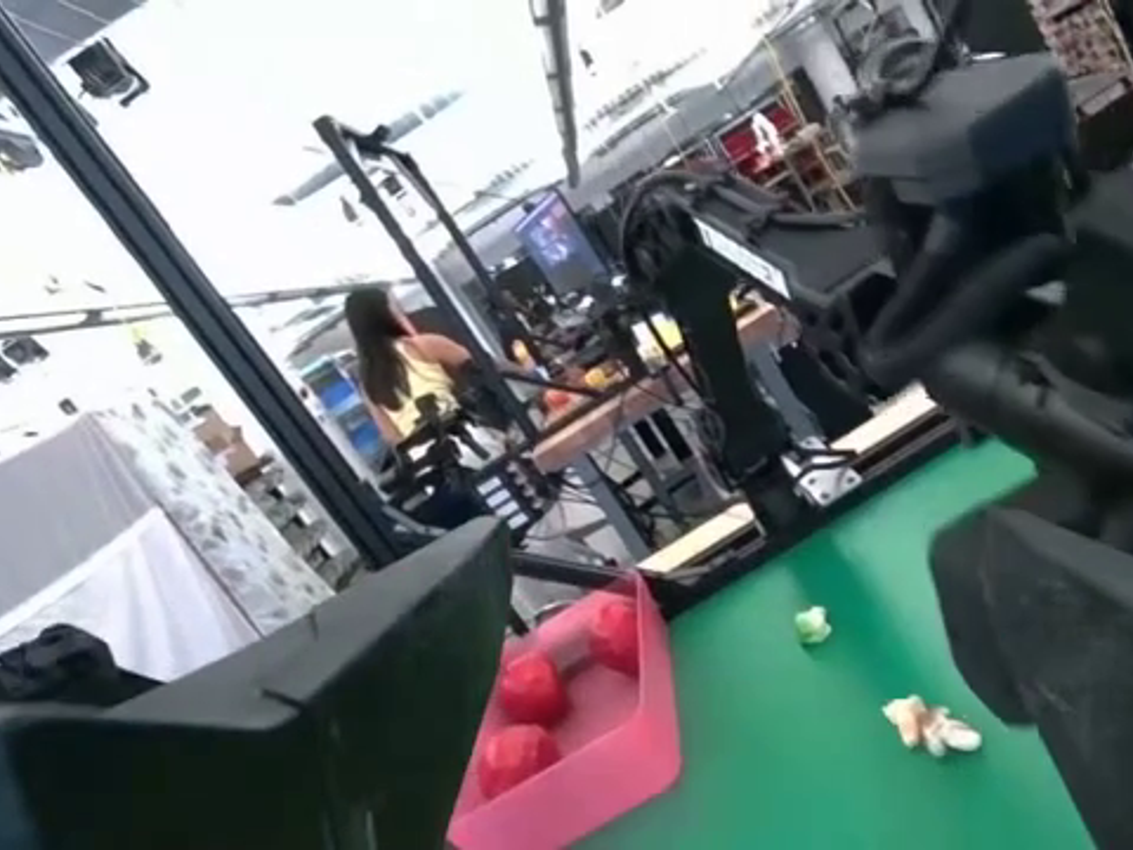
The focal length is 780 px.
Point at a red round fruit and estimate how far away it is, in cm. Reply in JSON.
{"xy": [522, 752], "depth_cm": 62.2}
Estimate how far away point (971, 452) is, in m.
0.758
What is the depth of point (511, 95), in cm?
490.3
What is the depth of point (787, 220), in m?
0.413
